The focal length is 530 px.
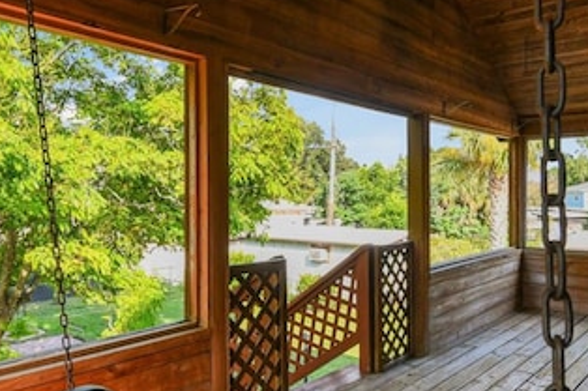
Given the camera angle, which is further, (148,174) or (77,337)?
(148,174)

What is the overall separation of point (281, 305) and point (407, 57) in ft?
7.60

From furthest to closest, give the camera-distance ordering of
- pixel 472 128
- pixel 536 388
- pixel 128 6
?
pixel 472 128, pixel 536 388, pixel 128 6

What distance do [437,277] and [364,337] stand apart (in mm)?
1020

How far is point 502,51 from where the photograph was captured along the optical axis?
552 centimetres

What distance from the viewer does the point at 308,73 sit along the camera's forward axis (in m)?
3.39

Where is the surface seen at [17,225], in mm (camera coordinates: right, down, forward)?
(-1471, 160, 2864)

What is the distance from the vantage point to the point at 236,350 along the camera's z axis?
3.08 metres

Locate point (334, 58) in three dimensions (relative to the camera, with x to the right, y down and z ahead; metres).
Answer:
(0.28, -0.92, 3.59)

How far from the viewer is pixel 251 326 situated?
10.3 ft

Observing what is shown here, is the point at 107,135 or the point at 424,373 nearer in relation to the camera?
the point at 107,135

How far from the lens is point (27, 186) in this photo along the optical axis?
2.82 meters

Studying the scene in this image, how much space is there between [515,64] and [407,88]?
195 centimetres

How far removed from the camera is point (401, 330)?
4.54m

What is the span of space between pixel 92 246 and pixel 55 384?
44.1 inches

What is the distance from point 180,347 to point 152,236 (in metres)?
0.78

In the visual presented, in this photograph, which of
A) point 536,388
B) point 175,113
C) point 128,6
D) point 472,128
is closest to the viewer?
point 128,6

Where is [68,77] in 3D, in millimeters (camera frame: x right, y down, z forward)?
(-1254, -657, 2980)

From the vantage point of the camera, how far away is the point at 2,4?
2.11 meters

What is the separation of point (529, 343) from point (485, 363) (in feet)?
2.71

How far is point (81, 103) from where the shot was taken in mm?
3076

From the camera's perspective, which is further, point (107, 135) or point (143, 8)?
point (107, 135)

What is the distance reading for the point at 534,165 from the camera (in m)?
6.51
